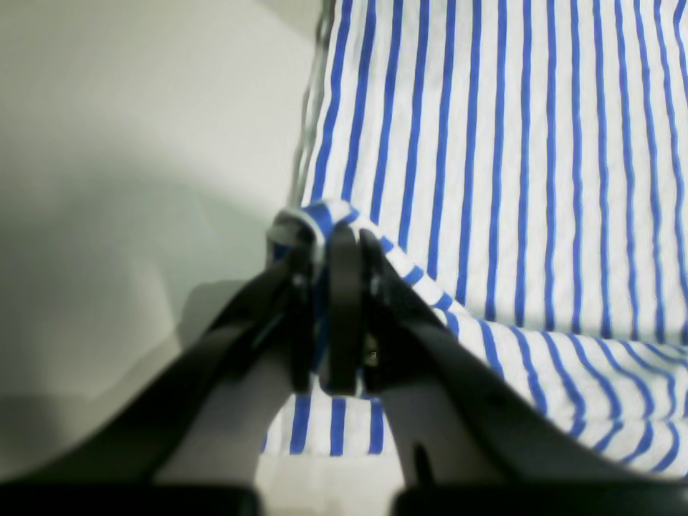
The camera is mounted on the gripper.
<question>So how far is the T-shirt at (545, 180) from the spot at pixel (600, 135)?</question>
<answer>That's roughly 2.1 in.</answer>
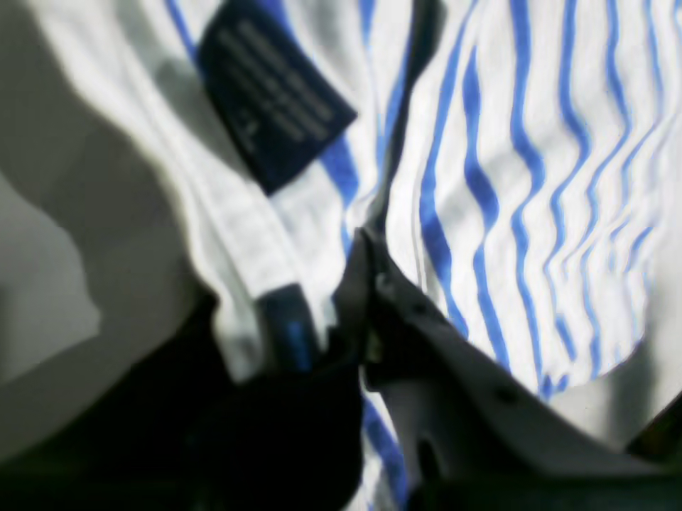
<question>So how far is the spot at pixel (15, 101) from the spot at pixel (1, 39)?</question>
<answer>That's roughly 0.5 in.</answer>
